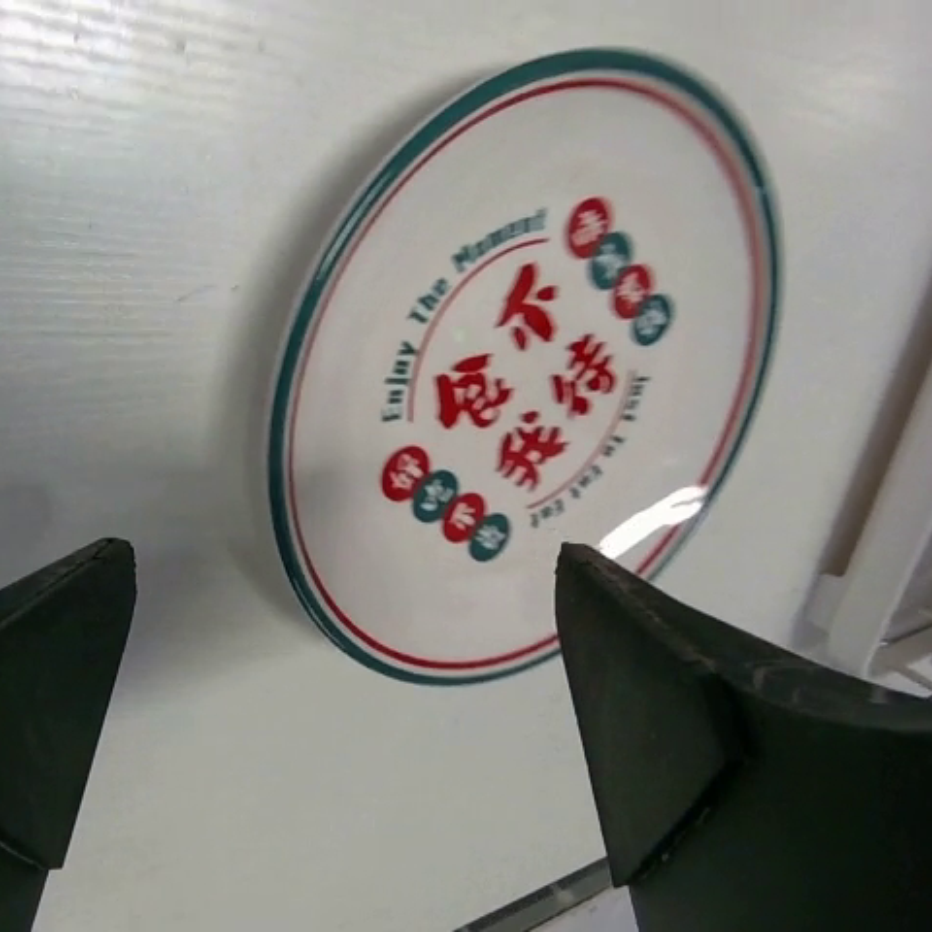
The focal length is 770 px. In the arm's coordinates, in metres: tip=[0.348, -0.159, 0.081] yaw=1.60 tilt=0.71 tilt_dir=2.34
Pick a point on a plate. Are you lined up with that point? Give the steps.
Plate: at (527, 350)
Spot straight below the gripper: (211, 443)
Error right in the picture ≈ 0.106 m
Error up in the picture ≈ 0.011 m
Picture right, in the arm's axes = (cos(yaw), sin(yaw)) = (cos(1.60), sin(1.60)) = (-0.029, 1.000)
Picture up, in the arm's axes = (-sin(yaw), cos(yaw)) = (-1.000, -0.029)
Move = error right × picture right + error up × picture up = 0.106 × (-0.029, 1.000) + 0.011 × (-1.000, -0.029) = (-0.014, 0.106) m
Target = tip + move = (0.348, -0.159) + (-0.014, 0.106) = (0.334, -0.053) m
Length of the move = √((-0.014)² + 0.106²) = 0.107 m
Lined up (within 0.02 m)? 0.107 ≥ 0.02, so no
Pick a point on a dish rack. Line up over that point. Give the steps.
Dish rack: at (915, 616)
Spot straight below the gripper: (211, 443)
Error right in the picture ≈ 0.403 m
Error up in the picture ≈ -0.185 m
Picture right, in the arm's axes = (cos(yaw), sin(yaw)) = (cos(1.60), sin(1.60)) = (-0.029, 1.000)
Picture up, in the arm's axes = (-sin(yaw), cos(yaw)) = (-1.000, -0.029)
Move = error right × picture right + error up × picture up = 0.403 × (-0.029, 1.000) + (-0.185) × (-1.000, -0.029) = (0.173, 0.408) m
Target = tip + move = (0.348, -0.159) + (0.173, 0.408) = (0.521, 0.249) m
Length of the move = √(0.173² + 0.408²) = 0.443 m
Lined up to begin with (within 0.02 m)? 0.443 ≥ 0.02, so no
